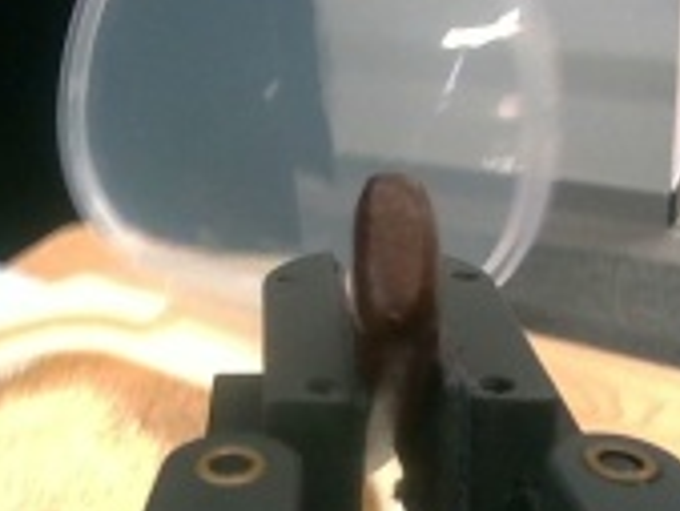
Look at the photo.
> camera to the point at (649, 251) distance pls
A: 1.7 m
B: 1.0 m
A
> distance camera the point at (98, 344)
0.3 m
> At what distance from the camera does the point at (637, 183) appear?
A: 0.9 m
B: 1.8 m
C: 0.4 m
B
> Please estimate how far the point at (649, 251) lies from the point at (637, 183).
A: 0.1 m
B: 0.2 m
B
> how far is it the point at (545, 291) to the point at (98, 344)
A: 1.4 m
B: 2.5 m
A
